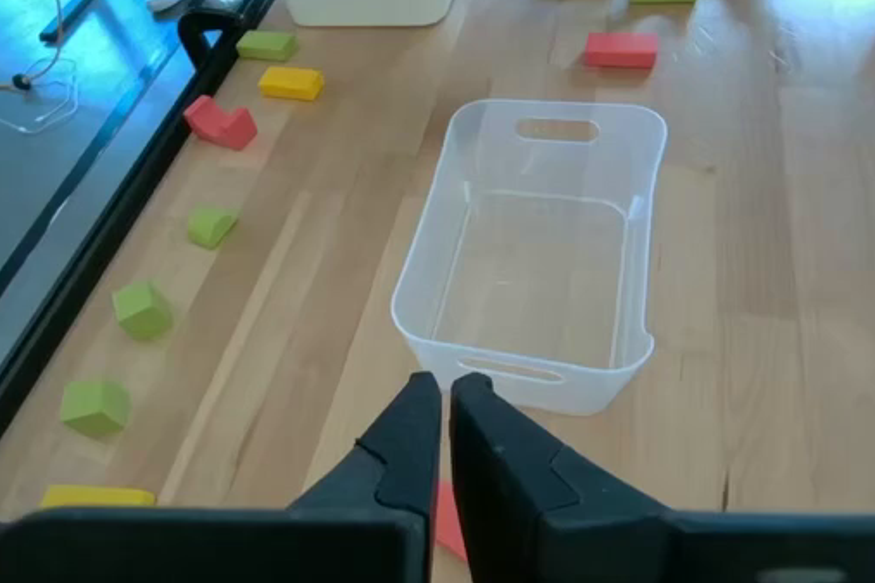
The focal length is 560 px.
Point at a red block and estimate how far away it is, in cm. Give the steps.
Pixel: (221, 126)
Edge pixels: (185, 110), (256, 134)
Apparent size = sqrt((256 - 185)^2 + (134 - 110)^2) = 75 px
Physical size: about 7.2 cm
Distance = focal length * physical size / apparent size = 560 * 7.2 / 75 = 53.8 cm
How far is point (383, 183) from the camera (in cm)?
48.5
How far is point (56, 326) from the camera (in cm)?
44.6
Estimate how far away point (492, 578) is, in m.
0.072
